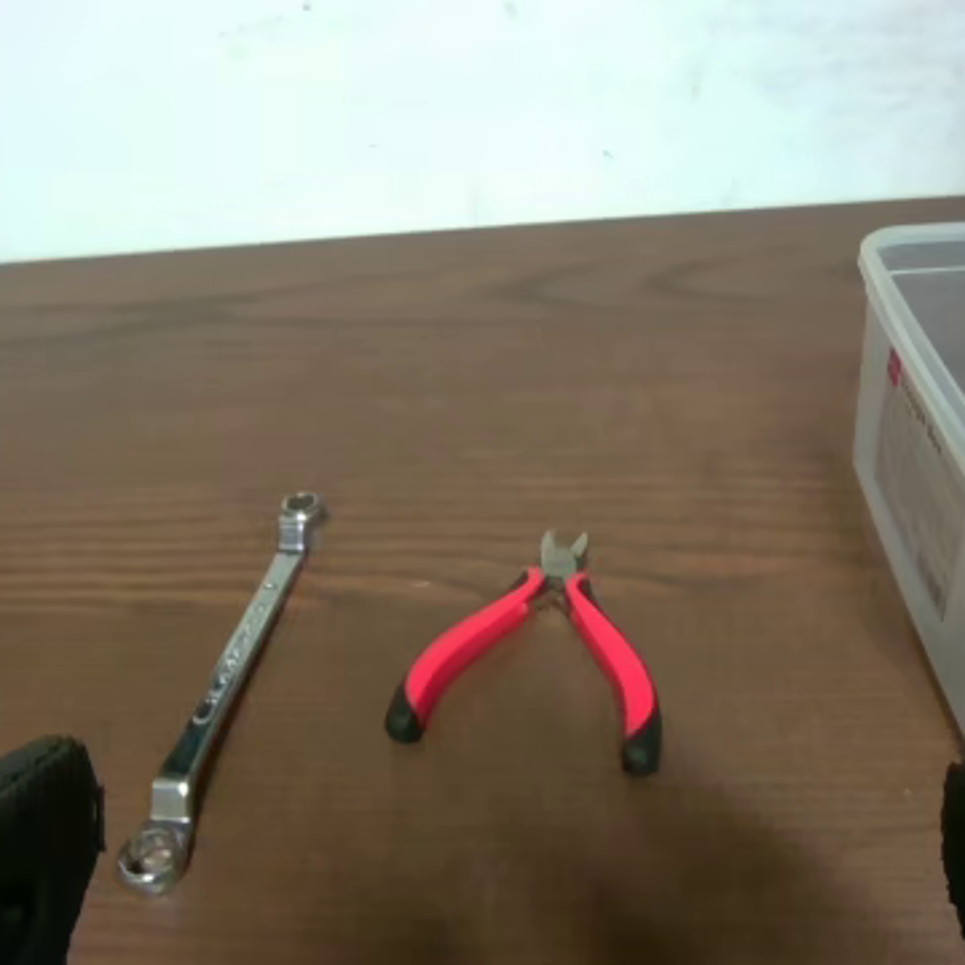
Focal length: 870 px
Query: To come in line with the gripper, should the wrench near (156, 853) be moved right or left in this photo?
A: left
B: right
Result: B
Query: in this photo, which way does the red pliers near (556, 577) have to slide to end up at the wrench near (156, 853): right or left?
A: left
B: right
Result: A
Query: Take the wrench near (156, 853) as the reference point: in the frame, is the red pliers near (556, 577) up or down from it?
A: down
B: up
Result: B
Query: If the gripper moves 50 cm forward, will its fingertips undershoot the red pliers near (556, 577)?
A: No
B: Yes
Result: A
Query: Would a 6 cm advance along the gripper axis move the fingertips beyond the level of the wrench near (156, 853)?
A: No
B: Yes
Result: A
